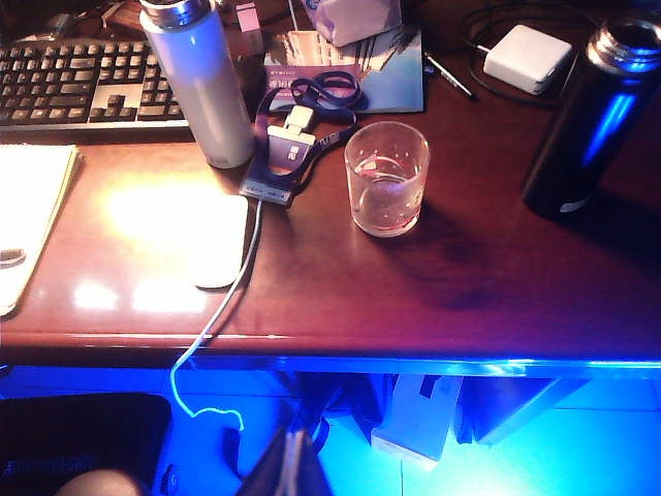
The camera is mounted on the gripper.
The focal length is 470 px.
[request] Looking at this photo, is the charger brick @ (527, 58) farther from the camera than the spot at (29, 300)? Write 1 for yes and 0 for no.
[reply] 1
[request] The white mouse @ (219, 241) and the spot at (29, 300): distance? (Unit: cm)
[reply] around 20.0 centimetres
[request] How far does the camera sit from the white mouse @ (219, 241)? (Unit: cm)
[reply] around 49.5 centimetres
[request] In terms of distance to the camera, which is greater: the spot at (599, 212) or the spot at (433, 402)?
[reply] the spot at (433, 402)
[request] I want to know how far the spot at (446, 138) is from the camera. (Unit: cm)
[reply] around 55.8 centimetres
